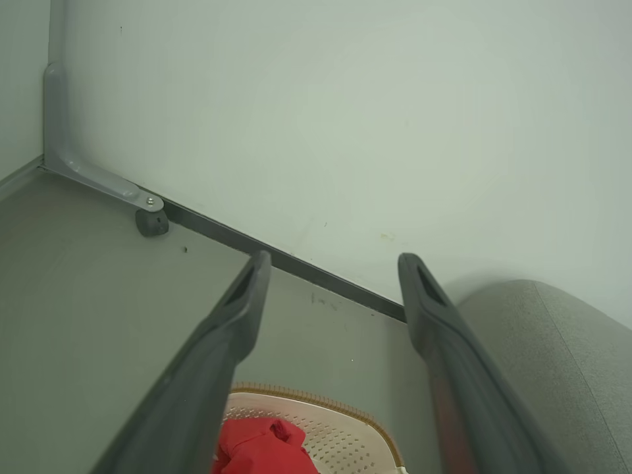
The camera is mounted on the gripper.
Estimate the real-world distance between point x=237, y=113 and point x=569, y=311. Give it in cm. 69.7
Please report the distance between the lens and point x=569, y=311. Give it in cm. 55.4
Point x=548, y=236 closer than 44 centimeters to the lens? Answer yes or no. No
